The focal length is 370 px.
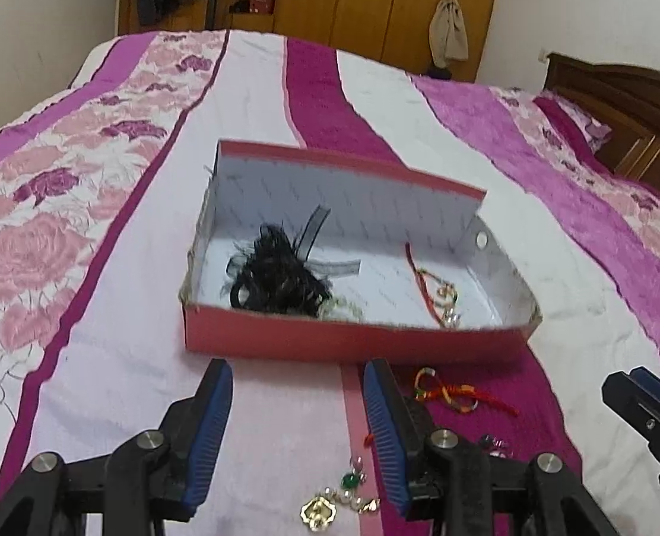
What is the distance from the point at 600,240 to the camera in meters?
0.574

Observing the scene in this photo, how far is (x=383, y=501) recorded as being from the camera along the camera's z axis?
170 millimetres

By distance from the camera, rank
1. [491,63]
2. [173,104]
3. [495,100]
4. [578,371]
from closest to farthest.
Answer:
[578,371] < [173,104] < [495,100] < [491,63]

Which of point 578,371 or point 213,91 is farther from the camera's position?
point 213,91

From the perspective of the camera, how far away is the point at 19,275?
0.224m

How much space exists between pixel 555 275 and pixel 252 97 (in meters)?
0.714

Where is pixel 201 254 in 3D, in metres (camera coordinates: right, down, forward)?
(-0.096, -0.011, 0.261)

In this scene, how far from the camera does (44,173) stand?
0.346m

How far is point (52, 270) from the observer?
0.237m

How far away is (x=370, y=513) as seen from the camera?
16.4 cm

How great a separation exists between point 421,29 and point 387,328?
2.742 metres

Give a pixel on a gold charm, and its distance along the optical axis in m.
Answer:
(317, 514), 0.158 m

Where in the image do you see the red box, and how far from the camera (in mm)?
(360, 338), 220 mm

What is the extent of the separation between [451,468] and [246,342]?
168mm

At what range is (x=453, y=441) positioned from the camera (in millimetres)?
75

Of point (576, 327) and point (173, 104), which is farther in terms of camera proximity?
point (173, 104)

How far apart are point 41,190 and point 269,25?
8.152ft

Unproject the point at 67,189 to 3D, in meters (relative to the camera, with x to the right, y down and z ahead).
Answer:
(-0.287, -0.091, 0.321)

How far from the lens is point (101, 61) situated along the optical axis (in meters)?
0.838

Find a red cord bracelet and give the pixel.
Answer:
(437,293)
